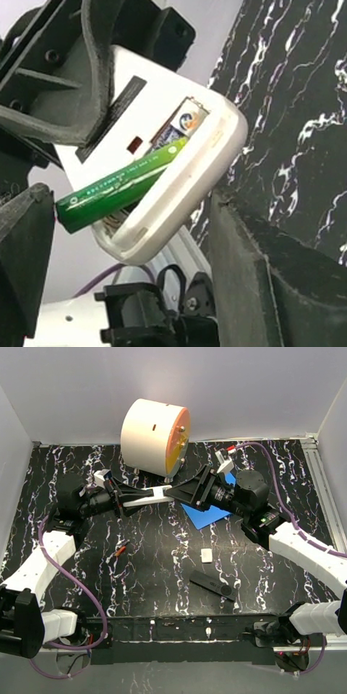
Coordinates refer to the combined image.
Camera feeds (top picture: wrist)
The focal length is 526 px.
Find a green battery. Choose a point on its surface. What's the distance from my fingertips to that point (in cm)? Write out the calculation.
Where the fingertips would meet: at (126, 197), depth ≈ 14.9 cm
Green battery: at (117, 189), depth ≈ 14.5 cm
Forward = object depth - fingertip depth = 14.5 - 14.9 = -0.4 cm
Right of the fingertips ≈ -0.2 cm
Down from the fingertips ≈ -0.3 cm
Total distance = sqrt(forward^2 + right^2 + down^2) = sqrt((-0.4)^2 + (-0.2)^2 + (-0.3)^2) = 0.5 cm
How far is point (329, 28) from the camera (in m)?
0.557
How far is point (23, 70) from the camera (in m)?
0.240
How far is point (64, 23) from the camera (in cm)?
25.3
